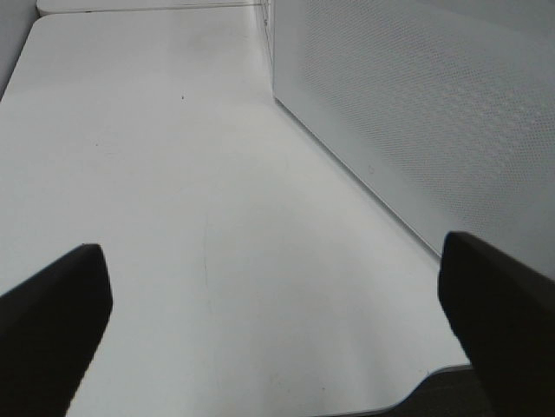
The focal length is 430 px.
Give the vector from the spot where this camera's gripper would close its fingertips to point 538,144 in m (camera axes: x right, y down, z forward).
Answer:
(0.165, -0.060, 0.152)

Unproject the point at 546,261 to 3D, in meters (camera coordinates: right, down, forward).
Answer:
(0.189, 0.051, 0.302)

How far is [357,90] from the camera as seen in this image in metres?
0.40

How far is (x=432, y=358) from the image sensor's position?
1.168 feet

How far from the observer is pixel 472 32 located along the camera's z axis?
11.01 inches

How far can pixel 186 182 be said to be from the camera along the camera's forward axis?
465 millimetres

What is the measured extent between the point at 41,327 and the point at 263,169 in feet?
1.29

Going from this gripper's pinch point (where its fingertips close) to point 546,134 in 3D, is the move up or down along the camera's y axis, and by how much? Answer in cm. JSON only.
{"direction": "up", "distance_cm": 6.5}

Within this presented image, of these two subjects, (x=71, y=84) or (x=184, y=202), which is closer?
(x=184, y=202)

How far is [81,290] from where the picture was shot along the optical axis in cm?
10.5

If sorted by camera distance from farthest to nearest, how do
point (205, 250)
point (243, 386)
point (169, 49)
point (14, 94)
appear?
1. point (169, 49)
2. point (14, 94)
3. point (205, 250)
4. point (243, 386)

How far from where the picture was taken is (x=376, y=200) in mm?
455

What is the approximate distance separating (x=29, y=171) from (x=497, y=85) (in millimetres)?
456

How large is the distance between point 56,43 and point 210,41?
0.22 metres

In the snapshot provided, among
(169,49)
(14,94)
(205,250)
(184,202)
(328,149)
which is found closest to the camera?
(205,250)

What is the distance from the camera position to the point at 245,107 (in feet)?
1.78

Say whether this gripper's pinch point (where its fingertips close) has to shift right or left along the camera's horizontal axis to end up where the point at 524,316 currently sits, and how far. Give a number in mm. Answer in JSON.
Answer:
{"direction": "right", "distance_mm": 50}

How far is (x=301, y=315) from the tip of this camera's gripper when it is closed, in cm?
26.8

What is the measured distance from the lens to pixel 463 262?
10.9 cm

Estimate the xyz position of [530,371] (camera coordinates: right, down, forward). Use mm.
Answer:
(51, 36, 86)

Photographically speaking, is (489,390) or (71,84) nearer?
(489,390)

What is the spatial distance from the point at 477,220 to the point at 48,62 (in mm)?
568

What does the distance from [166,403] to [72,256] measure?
0.27 m

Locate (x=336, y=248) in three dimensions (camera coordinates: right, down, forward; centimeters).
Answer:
(5.9, 5.7, 41.8)

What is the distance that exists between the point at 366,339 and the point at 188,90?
373 mm

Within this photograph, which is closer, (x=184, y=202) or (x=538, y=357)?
(x=538, y=357)

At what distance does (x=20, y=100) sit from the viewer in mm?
542
